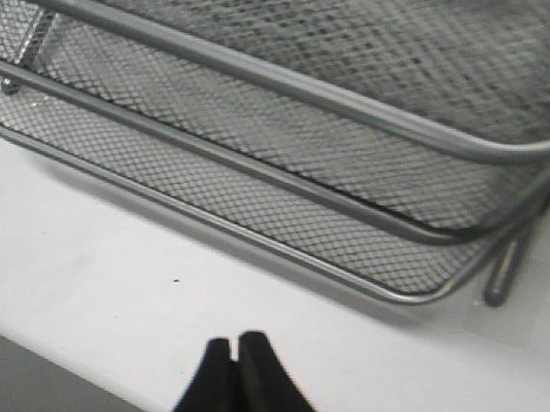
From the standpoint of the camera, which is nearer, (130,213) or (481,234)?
(481,234)

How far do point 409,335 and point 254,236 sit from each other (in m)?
0.090

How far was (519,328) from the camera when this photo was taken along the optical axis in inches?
10.82

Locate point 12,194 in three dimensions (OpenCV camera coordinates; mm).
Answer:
(-146, -7, 315)

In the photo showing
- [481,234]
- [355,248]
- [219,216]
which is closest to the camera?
[481,234]

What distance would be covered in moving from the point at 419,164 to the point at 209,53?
16.7 cm

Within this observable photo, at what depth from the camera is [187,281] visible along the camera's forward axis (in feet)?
0.963

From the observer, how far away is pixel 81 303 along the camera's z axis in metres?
0.294

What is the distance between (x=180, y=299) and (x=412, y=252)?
0.117 metres

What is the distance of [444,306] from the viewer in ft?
0.920

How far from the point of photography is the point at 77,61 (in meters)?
0.335

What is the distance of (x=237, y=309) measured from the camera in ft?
0.943

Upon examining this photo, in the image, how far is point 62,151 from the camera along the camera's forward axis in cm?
26.9

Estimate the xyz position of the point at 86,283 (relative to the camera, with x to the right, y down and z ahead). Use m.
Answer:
(-0.098, 0.041, 0.296)

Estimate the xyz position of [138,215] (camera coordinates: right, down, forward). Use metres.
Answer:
(-0.073, 0.005, 0.307)

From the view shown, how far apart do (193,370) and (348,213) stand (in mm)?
129

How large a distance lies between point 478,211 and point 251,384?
11.7 cm

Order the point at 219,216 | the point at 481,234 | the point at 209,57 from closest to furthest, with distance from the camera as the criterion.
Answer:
the point at 209,57 → the point at 481,234 → the point at 219,216

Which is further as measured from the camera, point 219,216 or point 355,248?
point 355,248

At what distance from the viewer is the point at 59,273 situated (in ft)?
0.982

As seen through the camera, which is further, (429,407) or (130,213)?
(130,213)

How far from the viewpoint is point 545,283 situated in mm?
280

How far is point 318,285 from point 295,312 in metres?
0.018
